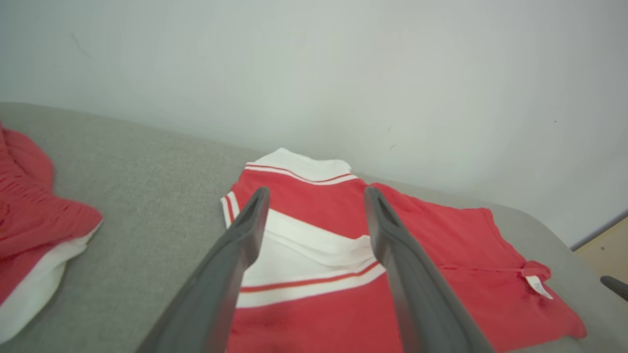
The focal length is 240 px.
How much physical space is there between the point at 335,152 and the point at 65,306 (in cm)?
43.7

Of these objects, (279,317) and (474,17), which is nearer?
(279,317)

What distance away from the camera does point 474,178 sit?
0.62m

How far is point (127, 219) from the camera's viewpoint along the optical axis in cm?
17.5

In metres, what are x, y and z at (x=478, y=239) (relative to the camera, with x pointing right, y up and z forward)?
(0.224, -0.097, 0.321)

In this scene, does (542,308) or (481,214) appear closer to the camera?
(542,308)

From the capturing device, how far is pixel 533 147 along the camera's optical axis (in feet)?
1.93

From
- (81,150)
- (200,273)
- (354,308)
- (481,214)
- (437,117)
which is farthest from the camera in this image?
(437,117)

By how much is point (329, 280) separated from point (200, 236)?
0.11 m

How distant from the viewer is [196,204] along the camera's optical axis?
20.8 centimetres

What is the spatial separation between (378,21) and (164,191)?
1.224 feet

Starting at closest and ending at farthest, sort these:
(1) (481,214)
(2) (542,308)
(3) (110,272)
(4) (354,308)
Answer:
(3) (110,272) < (4) (354,308) < (2) (542,308) < (1) (481,214)

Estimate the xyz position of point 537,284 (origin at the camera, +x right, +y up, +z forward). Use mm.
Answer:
(268, -138, 275)

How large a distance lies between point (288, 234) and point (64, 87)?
0.43 m

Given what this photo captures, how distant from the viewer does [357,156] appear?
20.54 inches

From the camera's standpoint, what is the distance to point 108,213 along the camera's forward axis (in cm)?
17.4

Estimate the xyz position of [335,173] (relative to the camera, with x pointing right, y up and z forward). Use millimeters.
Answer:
(31, -6, 324)

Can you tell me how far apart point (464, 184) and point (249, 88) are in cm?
58.5

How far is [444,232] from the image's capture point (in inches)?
12.10

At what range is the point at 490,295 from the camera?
23.8 cm

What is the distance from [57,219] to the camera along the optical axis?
0.430ft

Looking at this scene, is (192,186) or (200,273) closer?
(200,273)

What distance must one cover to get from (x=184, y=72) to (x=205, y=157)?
0.19 meters
